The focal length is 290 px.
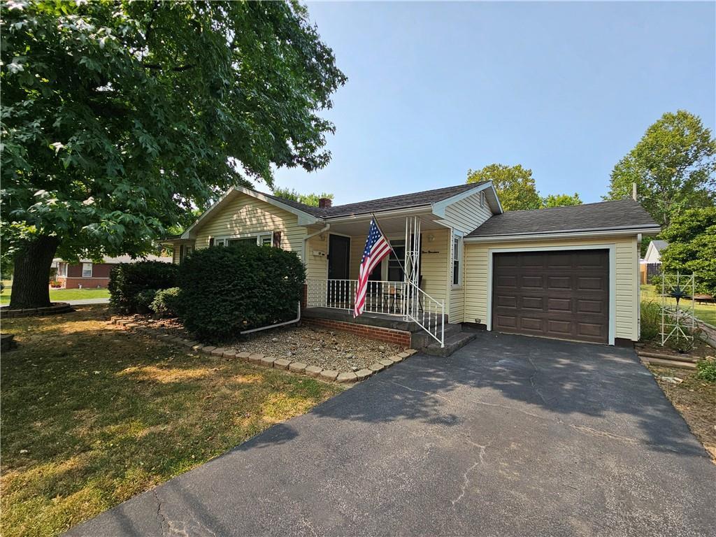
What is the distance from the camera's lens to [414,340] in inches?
241

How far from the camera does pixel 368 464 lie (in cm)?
250

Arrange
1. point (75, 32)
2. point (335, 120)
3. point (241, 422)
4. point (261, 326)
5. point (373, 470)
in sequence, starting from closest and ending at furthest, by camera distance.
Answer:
1. point (373, 470)
2. point (241, 422)
3. point (75, 32)
4. point (261, 326)
5. point (335, 120)

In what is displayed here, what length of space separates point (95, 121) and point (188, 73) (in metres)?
2.44

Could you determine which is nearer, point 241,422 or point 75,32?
point 241,422

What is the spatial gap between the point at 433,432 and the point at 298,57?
34.2 ft

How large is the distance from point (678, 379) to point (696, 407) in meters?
1.35

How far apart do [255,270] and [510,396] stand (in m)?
5.39

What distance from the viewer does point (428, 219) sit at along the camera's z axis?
7.13m

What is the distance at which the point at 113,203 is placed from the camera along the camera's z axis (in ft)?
14.3

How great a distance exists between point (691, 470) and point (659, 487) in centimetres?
50

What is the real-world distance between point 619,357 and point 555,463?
4795mm

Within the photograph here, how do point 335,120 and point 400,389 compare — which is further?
point 335,120

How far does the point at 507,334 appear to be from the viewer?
7914 mm

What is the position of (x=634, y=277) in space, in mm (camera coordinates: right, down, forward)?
(6139, 194, 6504)

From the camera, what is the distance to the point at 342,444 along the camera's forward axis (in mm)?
2801

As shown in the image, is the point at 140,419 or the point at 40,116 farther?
the point at 40,116

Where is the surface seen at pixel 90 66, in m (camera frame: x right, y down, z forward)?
(-3.45, -2.61, 3.78)

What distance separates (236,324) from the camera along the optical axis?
632 centimetres

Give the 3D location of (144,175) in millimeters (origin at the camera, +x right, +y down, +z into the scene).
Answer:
(-3509, -1522, 4812)

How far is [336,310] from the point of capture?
26.6 ft

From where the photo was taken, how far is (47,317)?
10.1m

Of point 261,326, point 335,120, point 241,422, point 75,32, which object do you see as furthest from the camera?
point 335,120
